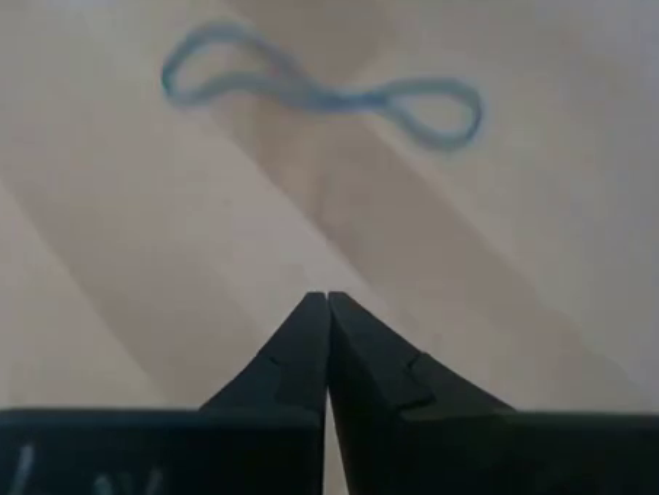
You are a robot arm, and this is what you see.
Input: What distance is the point at (554, 348) from the camera at (inches)?
Output: 7.5 inches
Input: Can you tell how far the point at (514, 385) is from the camera (inches)?
Output: 7.4 inches
Input: Which is farther out, the point at (525, 181) or the point at (501, 466)?
Output: The point at (525, 181)
Input: how far is it the point at (490, 24) to the point at (2, 254)
Answer in inches.
Output: 9.6 inches
Input: Determine the distance from the point at (554, 348) to the point at (489, 31). Answer in inches.
Output: 5.6 inches
